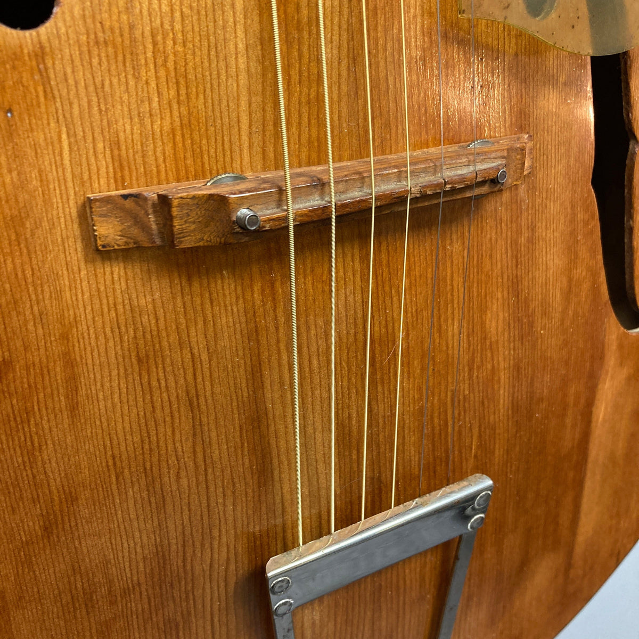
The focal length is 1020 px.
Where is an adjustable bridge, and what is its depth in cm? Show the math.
Position in the image: (310, 195)
Endpoints: (93, 227), (531, 160)
Size in pixels = √((531 - 93)² + (227 - 160)²) = 443 px
Physical size ≈ 14.3 cm
Distance from the camera = focal length × physical size / size in pixels = 1020 × 14.3 / 443 = 32.9 cm
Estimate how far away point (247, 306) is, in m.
0.35
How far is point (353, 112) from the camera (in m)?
0.36
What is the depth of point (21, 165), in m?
0.30
